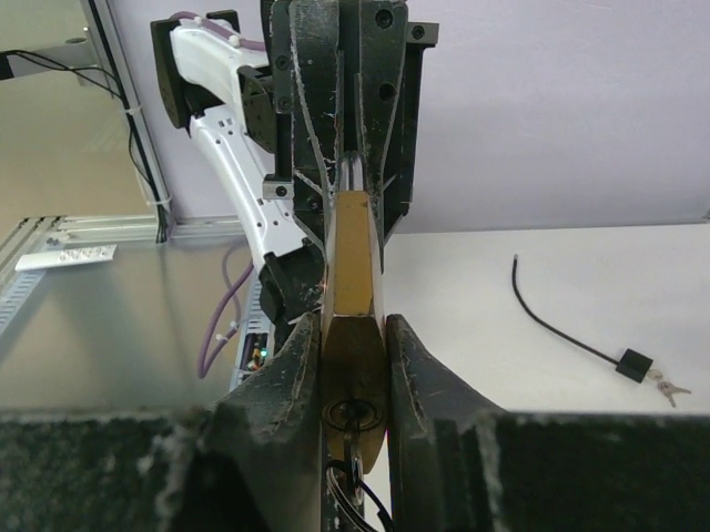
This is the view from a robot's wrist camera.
how far the point at [652, 90] from the point at [102, 145]
In millimetres, please. A rough figure will do. Answer: 1138 millimetres
Identify whichever of the point at [480, 358] and the point at [538, 262] lies farther from the camera. Answer: the point at [538, 262]
Given the point at [102, 145] and the point at [652, 90], return the one closer to the camera. Answer: the point at [652, 90]
how far away is the point at [216, 367] from the camera in this shot
In millimetres, please. A rough figure will do. Answer: 603 millimetres
